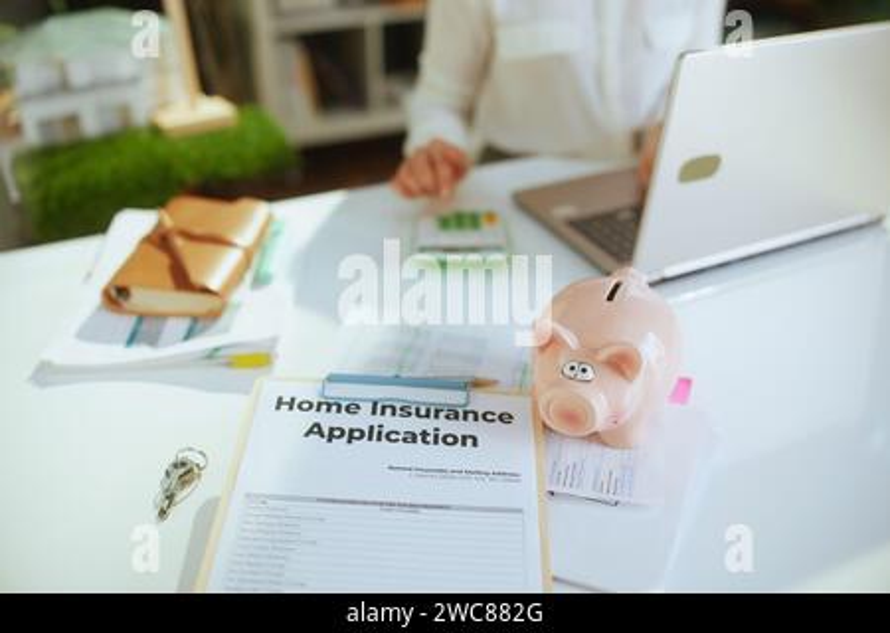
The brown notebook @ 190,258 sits 1.06m from the camera.
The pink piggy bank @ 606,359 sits 0.87m from the camera.
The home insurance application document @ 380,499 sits 0.87m from the camera.
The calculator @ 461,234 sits 1.18m from the camera.
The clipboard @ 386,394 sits 0.94m from the camera.
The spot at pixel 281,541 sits 0.84m from the camera.
